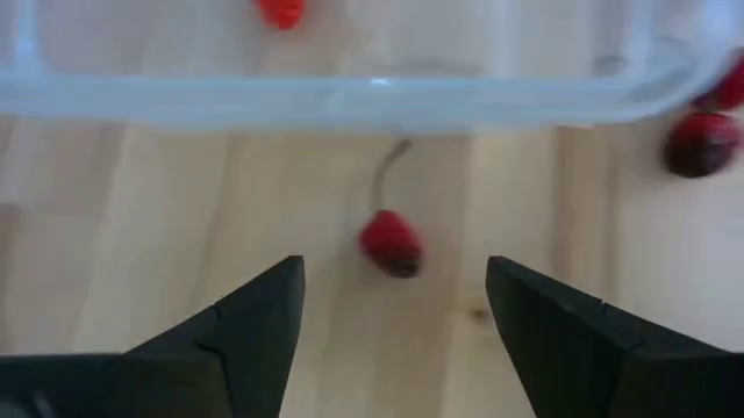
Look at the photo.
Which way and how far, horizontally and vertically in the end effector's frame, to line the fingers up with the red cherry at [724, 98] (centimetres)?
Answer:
The alignment correction needed for the red cherry at [724, 98] in gripper coordinates is 11.8 centimetres to the right and 4.6 centimetres up.
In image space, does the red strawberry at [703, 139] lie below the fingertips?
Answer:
No.
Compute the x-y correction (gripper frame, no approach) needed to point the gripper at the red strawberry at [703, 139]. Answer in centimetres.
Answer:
Move 10.5 centimetres to the right and 3.3 centimetres up.
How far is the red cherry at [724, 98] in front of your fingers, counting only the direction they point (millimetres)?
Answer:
Approximately 46 millimetres.
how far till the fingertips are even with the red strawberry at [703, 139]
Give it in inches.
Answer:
About 1.4 inches, forward only.
